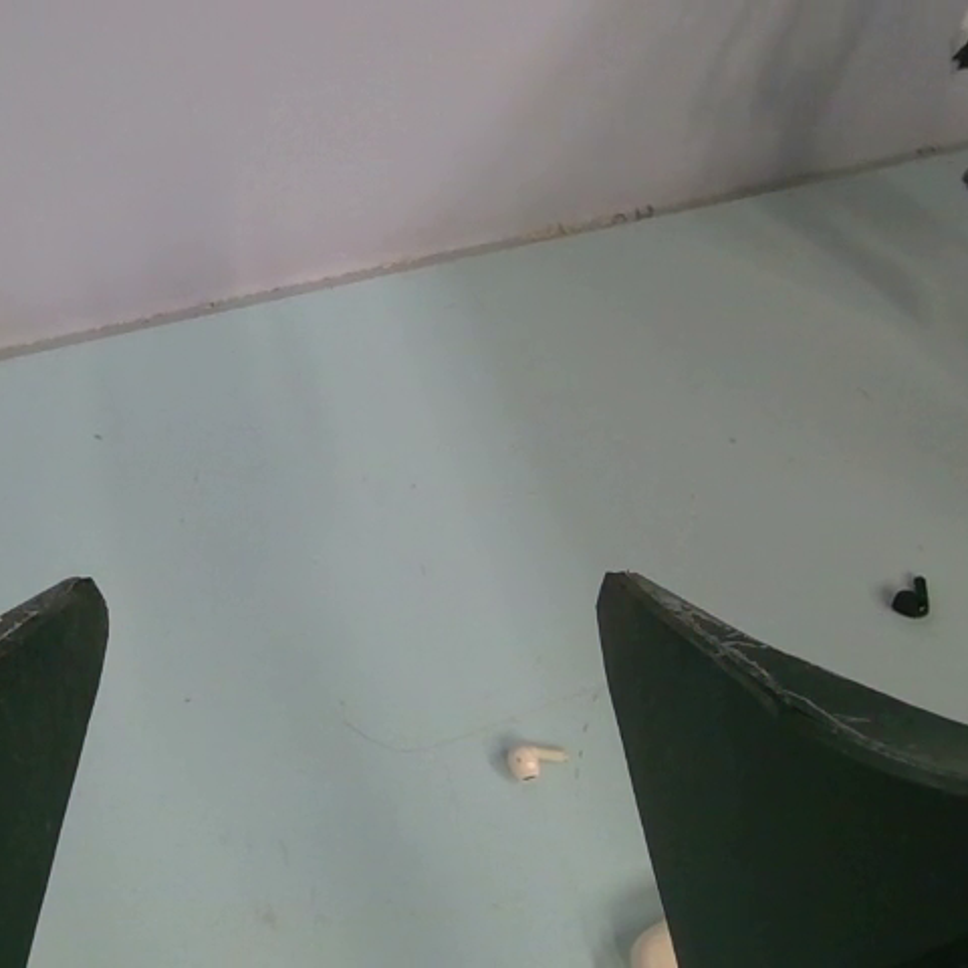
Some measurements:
Would a 0.04m advance of the TCP along its approach vector fall short of the cream earbud @ (525,757)? Answer: yes
Estimate the left/right move needed to align the gripper with the cream earbud @ (525,757). Answer in metres. Answer: 0.089m right
